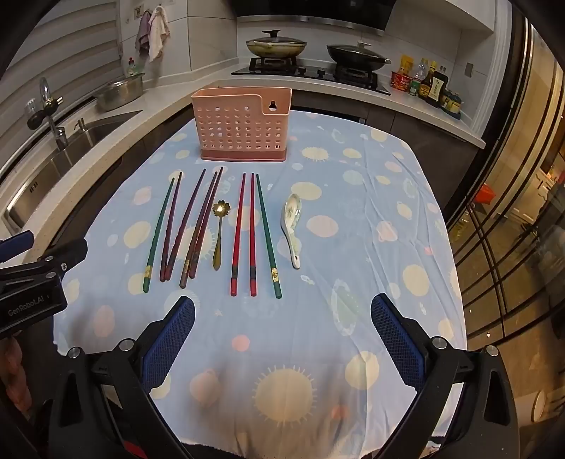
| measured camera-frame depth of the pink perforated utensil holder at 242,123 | 14.2 in. |
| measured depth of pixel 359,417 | 6.6 in. |
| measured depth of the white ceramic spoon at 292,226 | 12.9 in. |
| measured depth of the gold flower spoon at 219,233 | 12.3 in. |
